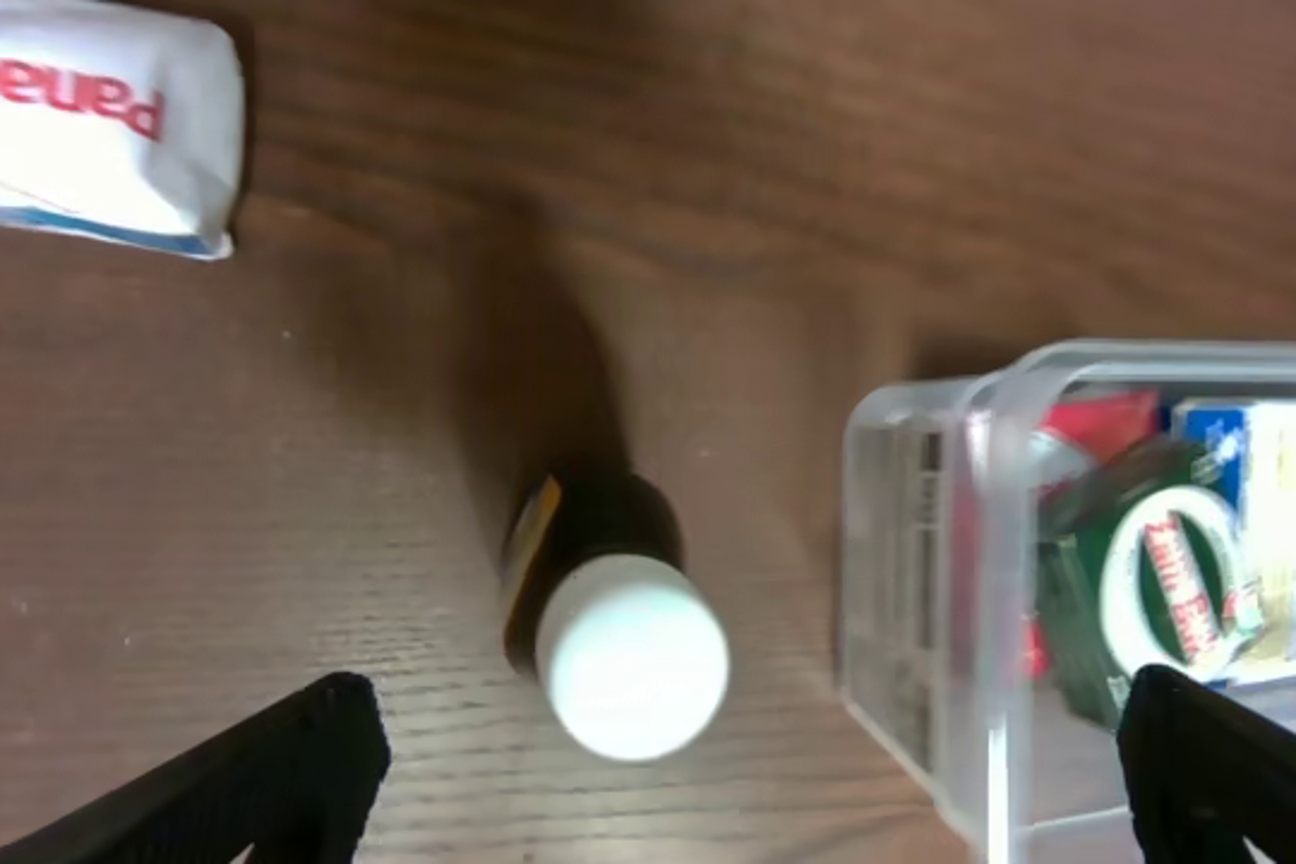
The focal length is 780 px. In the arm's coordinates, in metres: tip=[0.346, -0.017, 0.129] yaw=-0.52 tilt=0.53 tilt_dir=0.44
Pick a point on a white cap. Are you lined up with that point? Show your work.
White cap: pixel (613, 637)
Where the gripper would land: (671, 645)
Error right in the image ≈ -0.009 m
Error up in the image ≈ 0.002 m
Image right, in the arm's axes = (cos(yaw), sin(yaw)) = (cos(-0.52), sin(-0.52)) = (0.868, -0.497)
Image up, in the arm's axes = (-sin(yaw), cos(yaw)) = (0.497, 0.868)
Move = error right * image right + error up * image up = -0.009 * (0.868, -0.497) + 0.002 * (0.497, 0.868) = (-0.007, 0.006) m
Goal = tip + move = (0.346, -0.017) + (-0.007, 0.006) = (0.339, -0.011) m
Distance to move = sqrt((-0.007)^2 + 0.006^2) = 0.009 m
Lined up (within 0.02 m)? 0.009 < 0.02, so yes
